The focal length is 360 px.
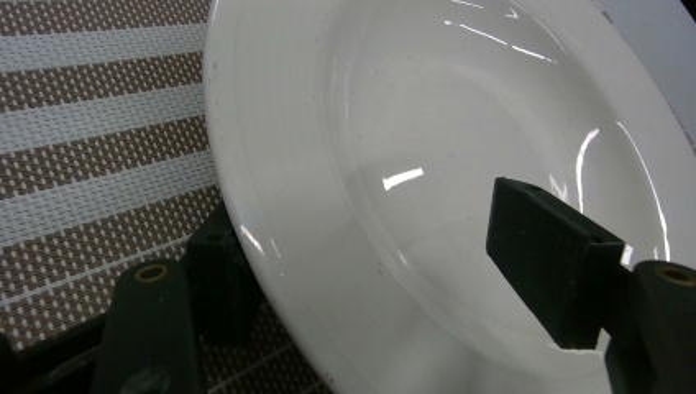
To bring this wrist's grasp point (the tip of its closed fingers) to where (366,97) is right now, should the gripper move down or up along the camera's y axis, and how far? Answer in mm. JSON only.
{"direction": "up", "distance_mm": 34}

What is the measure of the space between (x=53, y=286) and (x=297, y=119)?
0.07 meters

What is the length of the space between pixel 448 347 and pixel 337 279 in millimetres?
31

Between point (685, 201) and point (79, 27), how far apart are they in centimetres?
23.2

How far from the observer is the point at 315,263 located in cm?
7.5

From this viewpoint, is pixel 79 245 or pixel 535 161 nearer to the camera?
pixel 79 245

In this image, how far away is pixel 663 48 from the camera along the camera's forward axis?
0.30 m

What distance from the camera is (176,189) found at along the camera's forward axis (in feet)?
0.33

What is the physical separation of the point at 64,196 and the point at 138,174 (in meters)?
0.02

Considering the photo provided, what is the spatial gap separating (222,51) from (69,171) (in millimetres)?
51

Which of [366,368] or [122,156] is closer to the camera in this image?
[366,368]

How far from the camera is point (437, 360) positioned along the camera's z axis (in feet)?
0.27

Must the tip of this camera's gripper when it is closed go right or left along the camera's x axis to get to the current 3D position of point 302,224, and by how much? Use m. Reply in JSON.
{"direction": "left", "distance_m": 0.020}

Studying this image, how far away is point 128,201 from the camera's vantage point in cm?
9.4

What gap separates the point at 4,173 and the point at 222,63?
0.06m

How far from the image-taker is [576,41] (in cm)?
17.0

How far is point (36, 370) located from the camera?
65mm

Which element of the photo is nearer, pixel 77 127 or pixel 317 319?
pixel 317 319

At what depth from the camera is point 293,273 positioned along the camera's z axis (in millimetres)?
70

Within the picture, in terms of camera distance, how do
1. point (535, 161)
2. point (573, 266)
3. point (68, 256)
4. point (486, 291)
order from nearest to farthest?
point (573, 266)
point (68, 256)
point (486, 291)
point (535, 161)

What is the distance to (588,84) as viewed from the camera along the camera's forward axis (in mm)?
170

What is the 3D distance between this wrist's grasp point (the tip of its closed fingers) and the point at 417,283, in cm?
2.8

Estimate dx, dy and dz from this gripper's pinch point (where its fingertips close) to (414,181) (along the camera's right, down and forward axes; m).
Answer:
(0.011, -0.007, 0.003)

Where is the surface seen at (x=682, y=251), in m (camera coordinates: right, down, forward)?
(0.130, 0.021, 0.137)

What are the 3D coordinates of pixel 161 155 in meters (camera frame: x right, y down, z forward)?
(-0.053, -0.012, 0.101)

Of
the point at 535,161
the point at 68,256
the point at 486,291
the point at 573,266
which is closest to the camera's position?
the point at 573,266

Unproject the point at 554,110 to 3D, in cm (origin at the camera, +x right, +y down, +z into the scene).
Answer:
(10.0, -4.2, 17.2)
